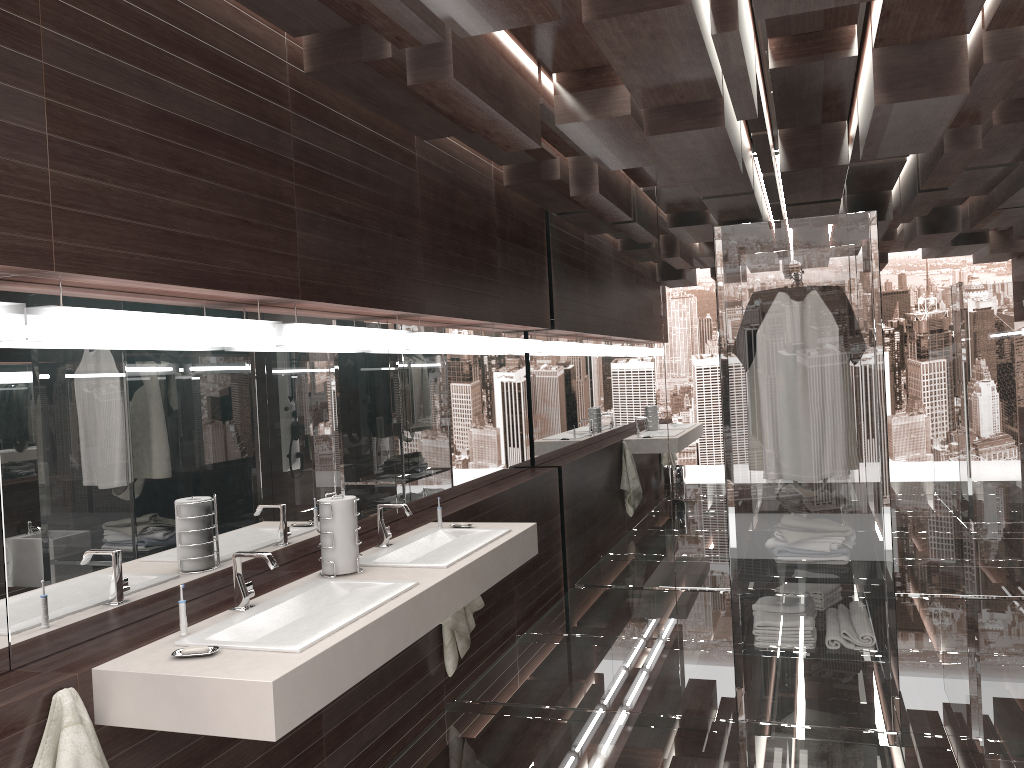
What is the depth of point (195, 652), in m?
2.119
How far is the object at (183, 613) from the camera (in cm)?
230.2
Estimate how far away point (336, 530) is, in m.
2.898
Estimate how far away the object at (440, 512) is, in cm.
373.2
